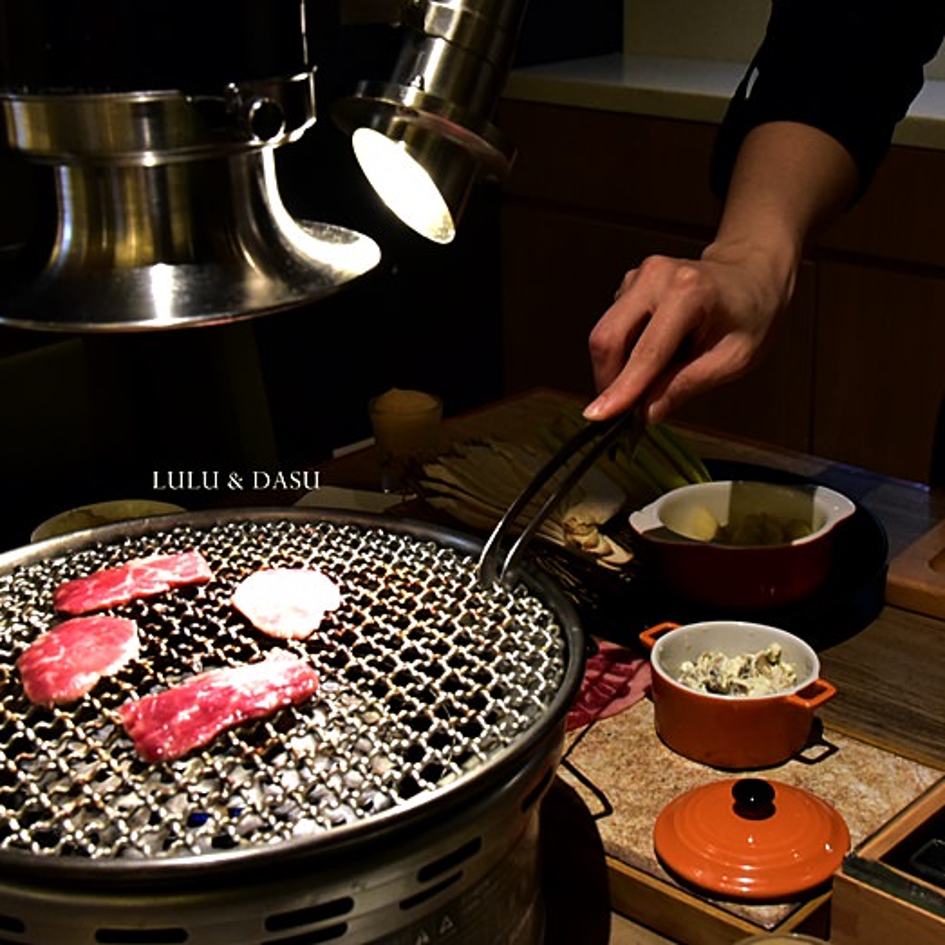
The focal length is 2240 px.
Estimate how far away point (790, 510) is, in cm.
140.1
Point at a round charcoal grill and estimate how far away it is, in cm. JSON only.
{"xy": [233, 803], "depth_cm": 96.7}
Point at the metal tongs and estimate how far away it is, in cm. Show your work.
Pixel: (539, 483)
Endpoints: (477, 580), (631, 411)
Size in the image = sqrt((631 - 477)^2 + (580 - 411)^2) = 229 px
Physical size ≈ 11.8 cm
Depth = focal length * physical size / size in the image = 2240 * 11.8 / 229 = 115.4 cm
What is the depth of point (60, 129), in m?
0.90
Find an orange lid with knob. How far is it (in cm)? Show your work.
Pixel: (750, 839)
Endpoints: (653, 835), (850, 842)
Size in the image = sqrt((850 - 653)^2 + (842 - 835)^2) = 197 px
Physical size ≈ 9.6 cm
Depth = focal length * physical size / size in the image = 2240 * 9.6 / 197 = 109.2 cm
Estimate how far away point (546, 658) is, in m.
1.06
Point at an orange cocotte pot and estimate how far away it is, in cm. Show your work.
Pixel: (732, 714)
Endpoints: (653, 669), (812, 725)
Size in the image = sqrt((812 - 653)^2 + (725 - 669)^2) = 169 px
Physical size ≈ 8.9 cm
Depth = focal length * physical size / size in the image = 2240 * 8.9 / 169 = 118.0 cm
